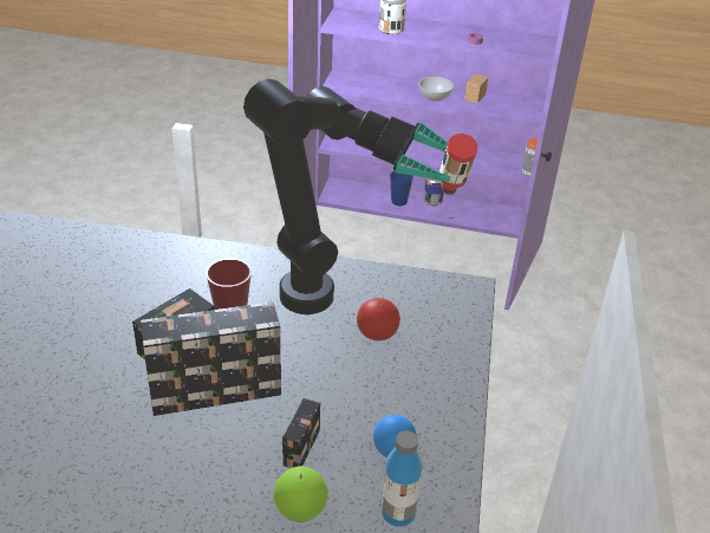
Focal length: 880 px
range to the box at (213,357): 136 centimetres
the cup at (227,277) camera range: 158 centimetres
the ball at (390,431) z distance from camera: 132 centimetres
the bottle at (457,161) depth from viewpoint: 163 centimetres
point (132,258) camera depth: 171 centimetres
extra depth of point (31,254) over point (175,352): 38 centimetres
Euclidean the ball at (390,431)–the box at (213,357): 29 centimetres
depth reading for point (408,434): 119 centimetres
